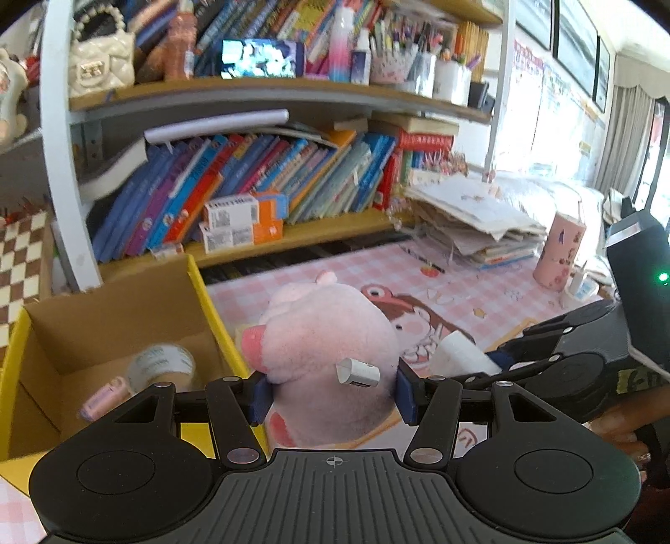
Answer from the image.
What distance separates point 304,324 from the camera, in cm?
~12.1 centimetres
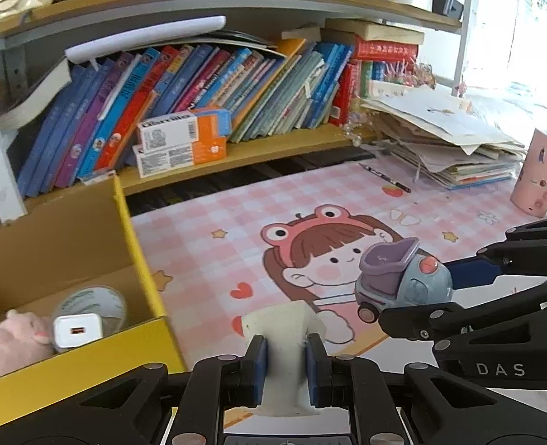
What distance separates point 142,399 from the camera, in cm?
~7.0 centimetres
